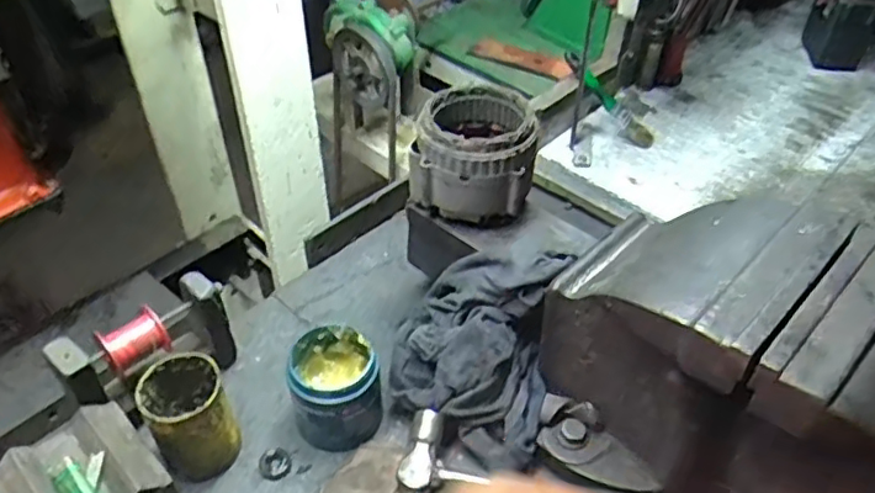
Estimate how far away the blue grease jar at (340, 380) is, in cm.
74.1
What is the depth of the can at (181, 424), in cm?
69.7
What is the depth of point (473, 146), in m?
0.705
